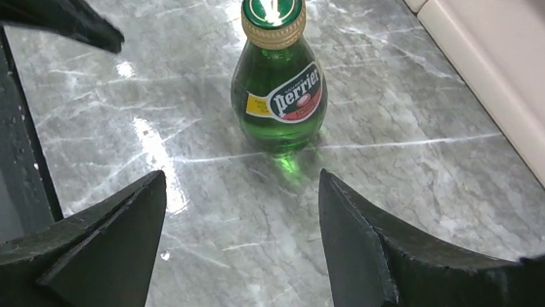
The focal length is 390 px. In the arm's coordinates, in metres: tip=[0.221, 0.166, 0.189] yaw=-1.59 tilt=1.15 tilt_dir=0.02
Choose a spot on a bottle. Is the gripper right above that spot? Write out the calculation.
Bottle: pixel (279, 96)
Spot straight below the gripper: (270, 213)
Gap right in the picture ≈ 0.015 m
Gap up in the picture ≈ 0.056 m
Picture right, in the arm's axes = (cos(yaw), sin(yaw)) = (cos(-1.59), sin(-1.59)) = (-0.019, -1.000)
Picture up, in the arm's axes = (-sin(yaw), cos(yaw)) = (1.000, -0.019)
Move = gap right * picture right + gap up * picture up = 0.015 * (-0.019, -1.000) + 0.056 * (1.000, -0.019) = (0.056, -0.016) m
Goal = tip + move = (0.221, 0.166) + (0.056, -0.016) = (0.277, 0.150) m
Length of the move = sqrt(0.056^2 + (-0.016)^2) = 0.058 m
Lined up (within 0.02 m)? 0.058 >= 0.02, so no
